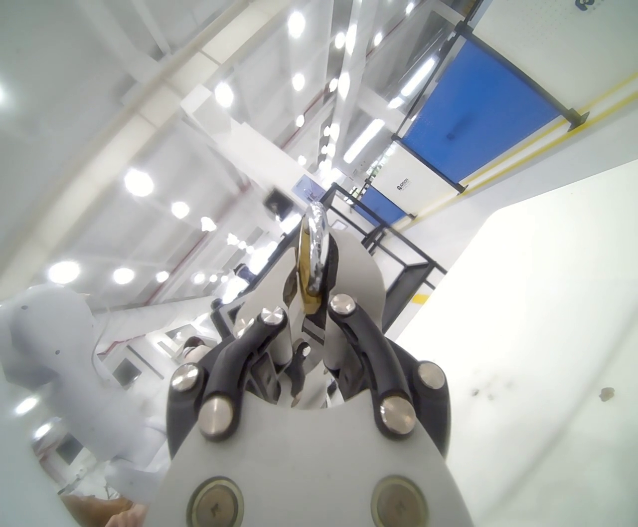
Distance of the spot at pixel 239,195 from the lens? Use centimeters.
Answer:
Around 533.7 centimeters.
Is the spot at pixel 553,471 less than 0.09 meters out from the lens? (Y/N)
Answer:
N
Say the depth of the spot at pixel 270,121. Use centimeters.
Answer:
436.3 centimeters, roughly.
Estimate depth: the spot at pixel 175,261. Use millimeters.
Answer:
It's roughly 5049 millimeters from the lens.
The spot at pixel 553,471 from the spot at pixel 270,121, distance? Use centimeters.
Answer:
About 505.8 centimeters apart.
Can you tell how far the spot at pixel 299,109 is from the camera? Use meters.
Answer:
Depth: 4.766 meters.
